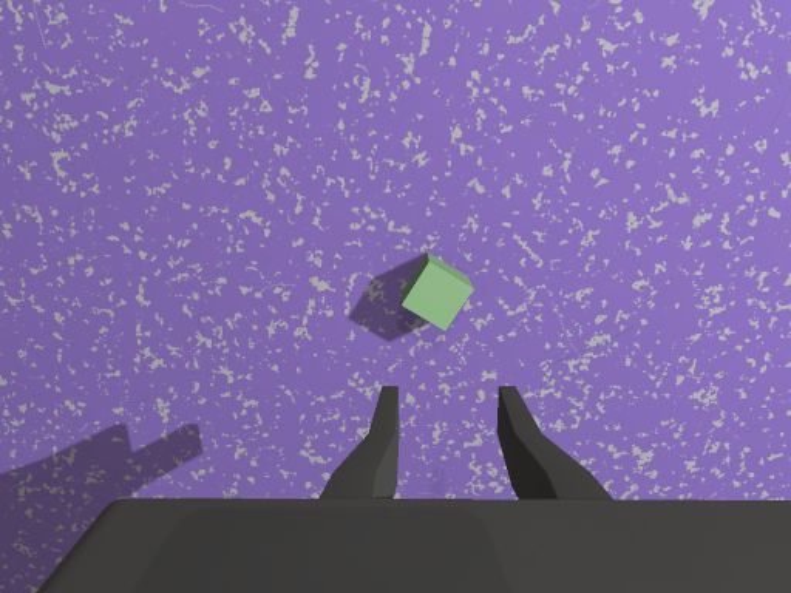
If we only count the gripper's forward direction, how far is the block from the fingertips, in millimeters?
roughly 94 mm
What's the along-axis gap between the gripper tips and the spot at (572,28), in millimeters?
roughly 123 mm
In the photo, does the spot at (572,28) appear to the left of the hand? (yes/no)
no
